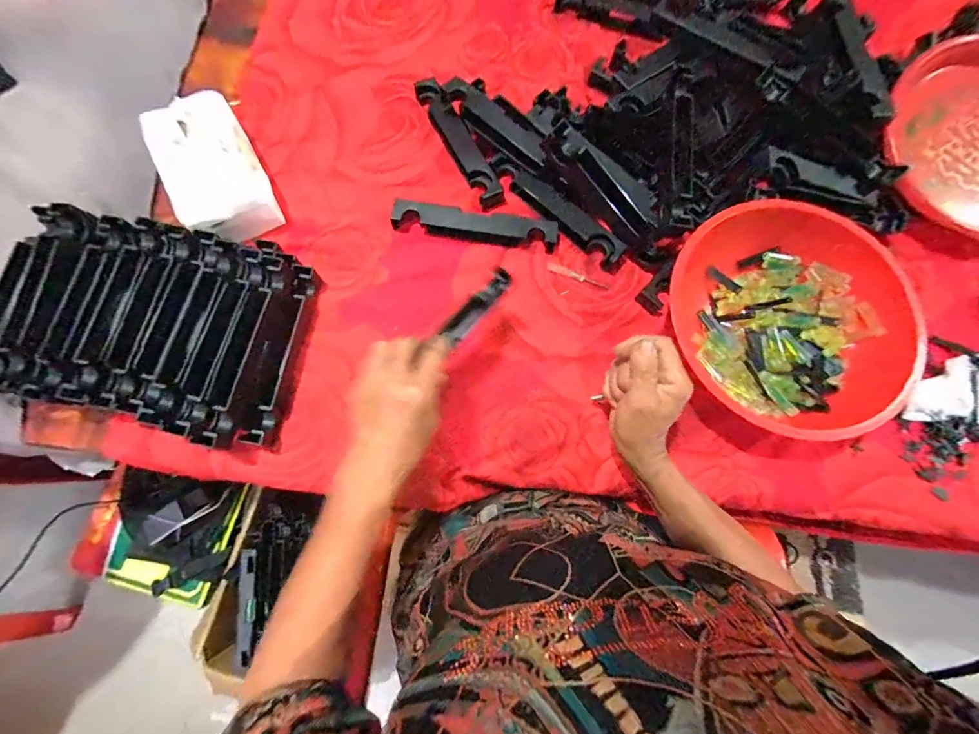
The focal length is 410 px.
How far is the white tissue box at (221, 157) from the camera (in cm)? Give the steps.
Edges: (178, 97), (239, 243)
Real span across the view ≈ 18.2 cm
Span in the image = √((239 − 178)² + (243 − 97)²) = 158 px
Depth = focal length × real span / span in the image = 410 × 18.2 / 158 = 47.2 cm
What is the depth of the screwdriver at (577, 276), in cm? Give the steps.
Edges: (546, 265), (609, 287)
Real span across the view ≈ 7.8 cm
Span in the image = √((609 − 546)² + (287 − 265)²) = 67 px
Depth = focal length × real span / span in the image = 410 × 7.8 / 67 = 47.7 cm
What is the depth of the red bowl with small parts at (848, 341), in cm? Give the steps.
Edges: (669, 316), (924, 318)
Real span across the view ≈ 26.9 cm
Span in the image = √((924 − 669)² + (318 − 316)²) = 255 px
Depth = focal length × real span / span in the image = 410 × 26.9 / 255 = 43.3 cm
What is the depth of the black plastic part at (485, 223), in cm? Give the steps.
Edges: (391, 214), (559, 236)
Real span across the view ≈ 19.7 cm
Span in the image = √((559 − 391)² + (236 − 214)²) = 169 px
Depth = focal length × real span / span in the image = 410 × 19.7 / 169 = 47.8 cm
